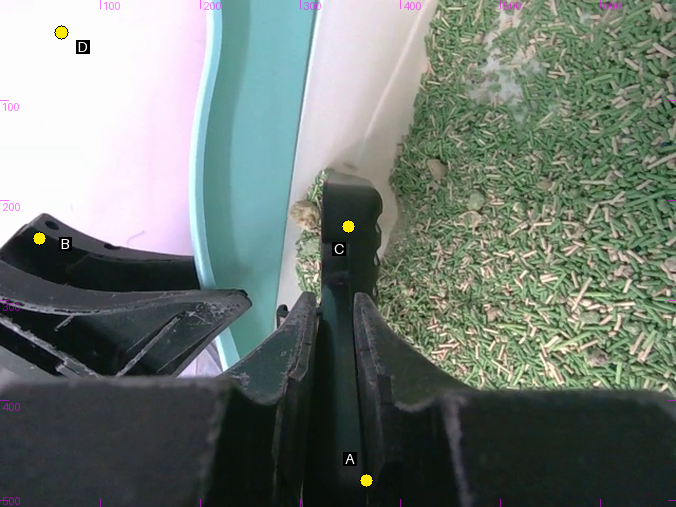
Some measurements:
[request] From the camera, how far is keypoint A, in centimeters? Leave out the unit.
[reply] 8.0
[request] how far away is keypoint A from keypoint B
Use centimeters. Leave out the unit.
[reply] 23.8
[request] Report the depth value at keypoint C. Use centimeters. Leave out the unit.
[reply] 17.6
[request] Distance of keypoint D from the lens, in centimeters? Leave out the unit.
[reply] 53.7
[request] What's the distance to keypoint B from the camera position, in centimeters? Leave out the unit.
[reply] 23.2
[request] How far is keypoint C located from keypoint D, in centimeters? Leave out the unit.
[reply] 58.7
